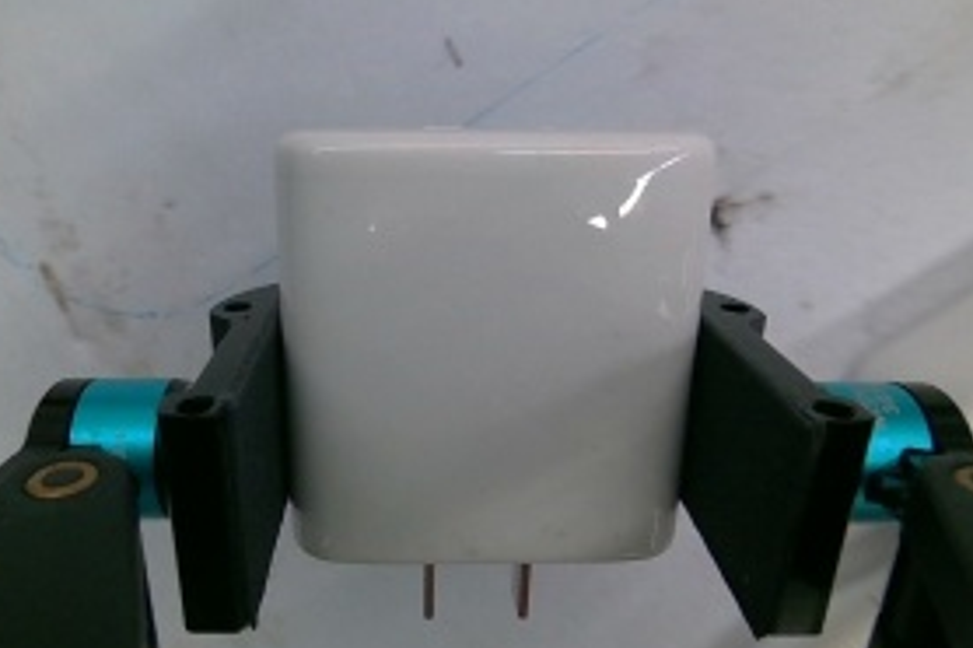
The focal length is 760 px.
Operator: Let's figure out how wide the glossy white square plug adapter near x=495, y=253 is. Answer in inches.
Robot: Approximately 1.9 in
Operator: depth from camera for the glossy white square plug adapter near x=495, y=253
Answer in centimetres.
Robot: Approximately 8.6 cm
